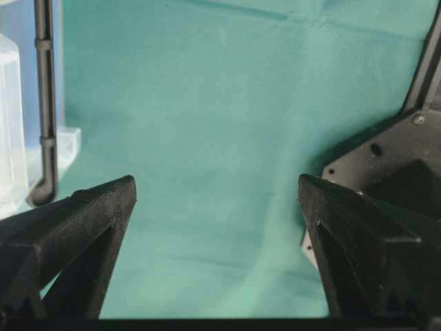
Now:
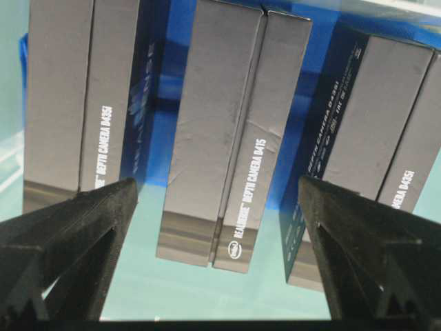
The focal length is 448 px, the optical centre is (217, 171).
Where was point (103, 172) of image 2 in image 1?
out of view
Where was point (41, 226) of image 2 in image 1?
on the gripper
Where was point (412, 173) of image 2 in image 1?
out of view
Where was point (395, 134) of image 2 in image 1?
out of view
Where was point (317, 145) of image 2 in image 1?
out of view
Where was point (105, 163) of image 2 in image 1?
out of view
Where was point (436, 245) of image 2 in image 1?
on the gripper
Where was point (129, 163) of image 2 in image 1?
out of view
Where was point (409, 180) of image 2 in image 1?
out of view
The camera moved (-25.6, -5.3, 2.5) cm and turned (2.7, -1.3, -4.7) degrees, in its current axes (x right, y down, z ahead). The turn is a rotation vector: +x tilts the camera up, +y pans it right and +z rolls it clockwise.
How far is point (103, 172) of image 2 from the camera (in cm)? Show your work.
Same point in image 1: out of view, so can't triangulate
Depth ~ 24.3 cm
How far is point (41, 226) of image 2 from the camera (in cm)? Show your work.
Same point in image 1: it moves with the camera, so can't triangulate
Depth ~ 10.3 cm
